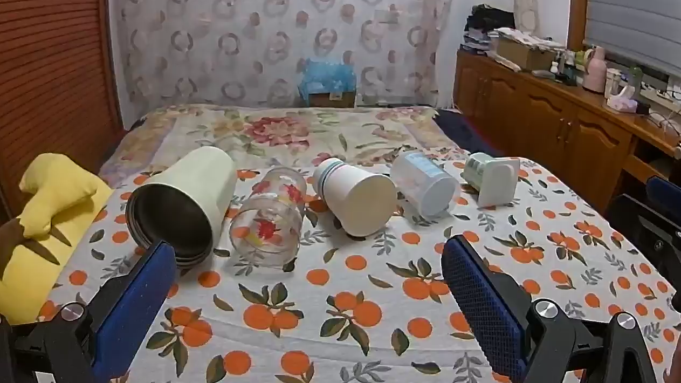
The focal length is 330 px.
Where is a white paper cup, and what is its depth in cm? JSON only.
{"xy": [362, 198], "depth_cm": 32.5}
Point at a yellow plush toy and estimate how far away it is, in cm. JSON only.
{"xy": [56, 219], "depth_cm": 45.6}
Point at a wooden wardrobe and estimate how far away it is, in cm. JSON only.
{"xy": [29, 83], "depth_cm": 66.2}
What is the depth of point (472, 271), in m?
0.086
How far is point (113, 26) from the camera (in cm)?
190.5
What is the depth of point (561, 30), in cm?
157.1
